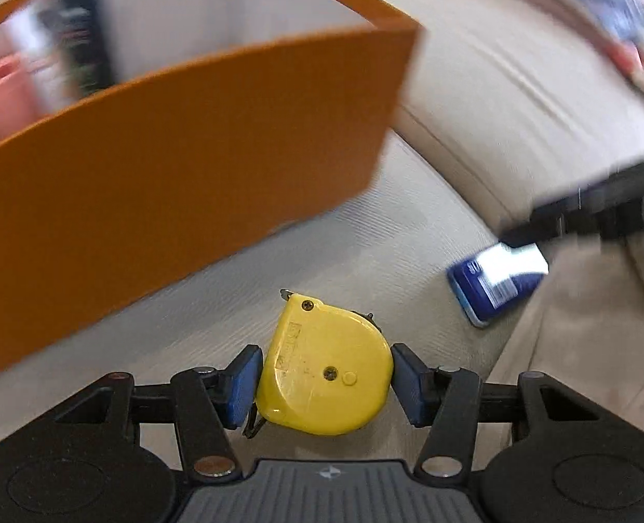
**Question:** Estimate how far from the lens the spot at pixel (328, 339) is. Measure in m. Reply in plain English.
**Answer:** In this image, the depth of the spot at pixel (328, 339) is roughly 0.129 m.

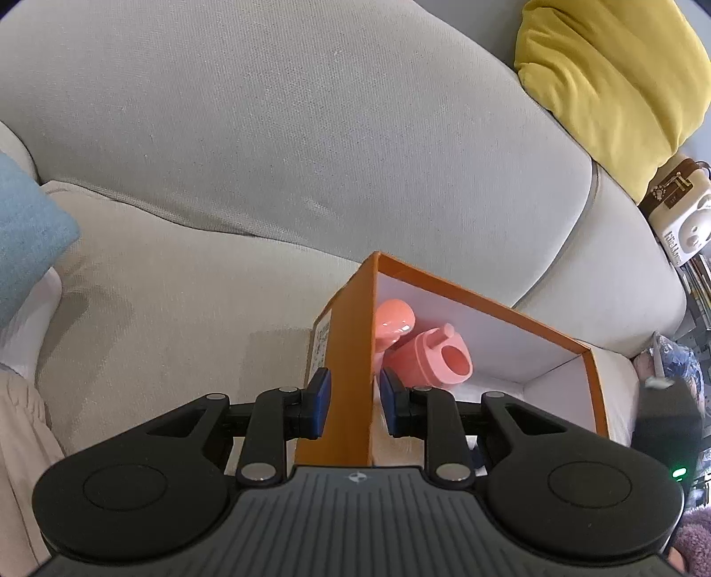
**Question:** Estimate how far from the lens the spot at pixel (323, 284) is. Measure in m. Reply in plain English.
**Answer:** In this image, the depth of the spot at pixel (323, 284) is roughly 0.331 m.

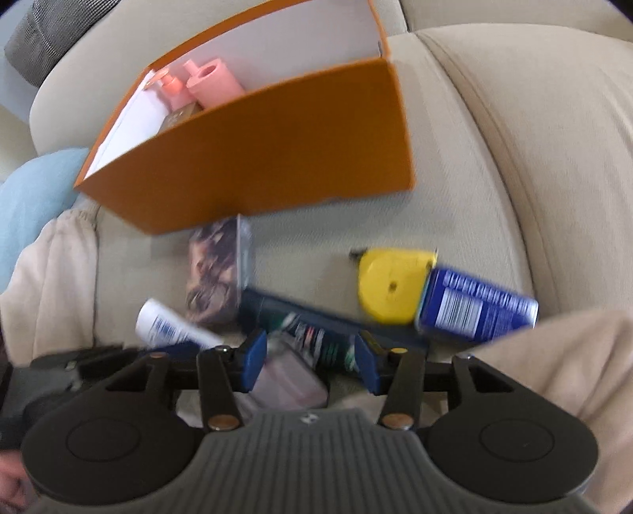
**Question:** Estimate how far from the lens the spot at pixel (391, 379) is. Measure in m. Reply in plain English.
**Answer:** In this image, the depth of the spot at pixel (391, 379) is roughly 0.084 m.

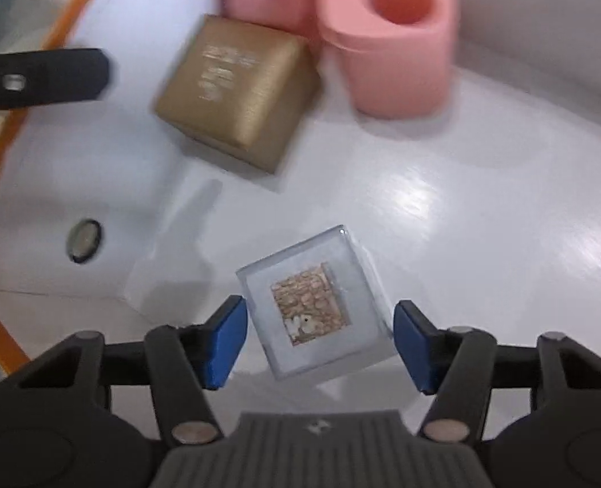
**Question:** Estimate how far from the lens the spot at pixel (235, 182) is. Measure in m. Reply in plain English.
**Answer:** In this image, the depth of the spot at pixel (235, 182) is roughly 0.220 m.

